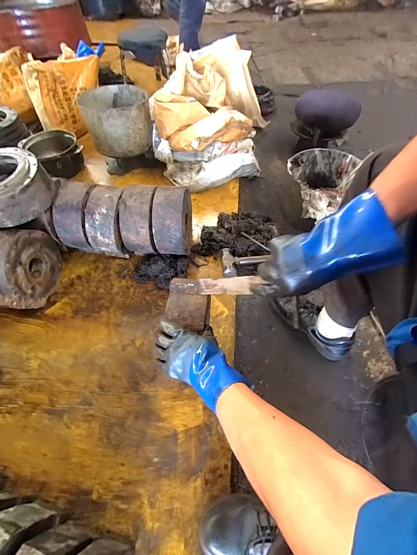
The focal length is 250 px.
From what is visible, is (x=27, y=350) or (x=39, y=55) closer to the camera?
(x=27, y=350)

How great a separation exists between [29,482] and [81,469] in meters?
0.11

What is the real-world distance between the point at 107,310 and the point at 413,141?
2.539ft

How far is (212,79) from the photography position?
100.8cm

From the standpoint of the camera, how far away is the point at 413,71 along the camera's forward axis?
1765mm

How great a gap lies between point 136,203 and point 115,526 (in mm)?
749

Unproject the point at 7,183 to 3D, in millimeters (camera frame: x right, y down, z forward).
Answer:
(-491, -230, 601)

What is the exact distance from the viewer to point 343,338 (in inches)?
24.32

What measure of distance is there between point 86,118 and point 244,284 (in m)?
0.92

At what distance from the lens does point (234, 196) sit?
1.07m

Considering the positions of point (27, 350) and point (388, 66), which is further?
point (388, 66)

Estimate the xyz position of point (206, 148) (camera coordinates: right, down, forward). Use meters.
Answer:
(-0.009, -0.539, 1.026)

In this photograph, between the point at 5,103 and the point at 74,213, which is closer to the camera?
the point at 74,213

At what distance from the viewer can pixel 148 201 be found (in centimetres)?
71.4

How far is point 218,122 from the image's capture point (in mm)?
1017

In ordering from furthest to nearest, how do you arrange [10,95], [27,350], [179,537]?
[10,95] > [27,350] > [179,537]

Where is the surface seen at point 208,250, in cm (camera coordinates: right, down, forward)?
(0.1, -9.7, 87.9)

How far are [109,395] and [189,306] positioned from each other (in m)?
0.33

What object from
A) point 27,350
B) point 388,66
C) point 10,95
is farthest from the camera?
point 388,66

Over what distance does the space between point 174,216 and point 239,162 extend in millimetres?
440

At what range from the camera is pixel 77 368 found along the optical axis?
66.2cm

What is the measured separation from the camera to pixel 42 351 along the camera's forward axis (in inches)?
27.01

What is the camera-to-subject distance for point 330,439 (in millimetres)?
579
